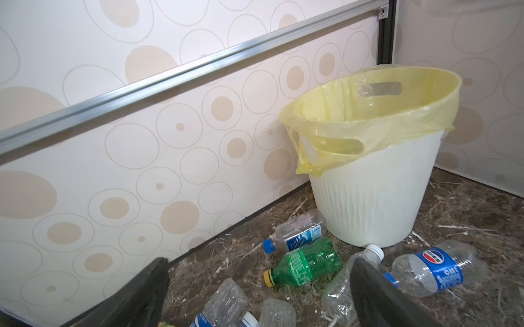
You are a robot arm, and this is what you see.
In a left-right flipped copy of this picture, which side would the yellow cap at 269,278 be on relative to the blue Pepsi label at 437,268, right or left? Right.
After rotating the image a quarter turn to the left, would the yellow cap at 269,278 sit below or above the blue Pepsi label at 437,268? Below.
